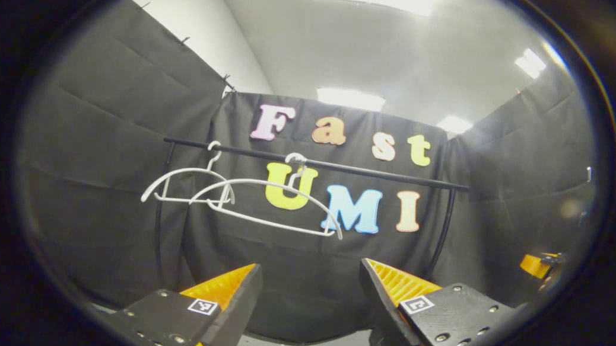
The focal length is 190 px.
Which of the spot at x=274, y=81 and the rail @ x=337, y=167 is the camera farther from?
The spot at x=274, y=81
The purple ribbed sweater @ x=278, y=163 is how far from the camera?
I can't find the purple ribbed sweater in this picture.
